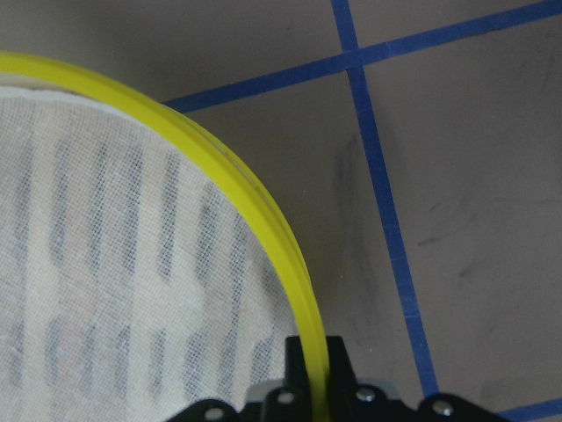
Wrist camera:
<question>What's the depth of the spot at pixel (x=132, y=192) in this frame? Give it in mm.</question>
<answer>Maybe 176 mm.</answer>
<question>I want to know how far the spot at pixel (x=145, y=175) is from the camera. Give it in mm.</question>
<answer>The camera is 174 mm from the spot at pixel (x=145, y=175).</answer>
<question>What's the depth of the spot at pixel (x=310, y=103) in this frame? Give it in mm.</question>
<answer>Looks like 249 mm.</answer>
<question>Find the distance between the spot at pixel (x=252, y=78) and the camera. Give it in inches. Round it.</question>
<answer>That's 10 in.</answer>
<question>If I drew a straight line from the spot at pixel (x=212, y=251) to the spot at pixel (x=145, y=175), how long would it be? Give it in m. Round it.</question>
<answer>Estimated: 0.04 m.</answer>
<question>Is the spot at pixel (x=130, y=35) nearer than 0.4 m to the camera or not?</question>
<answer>Yes.</answer>
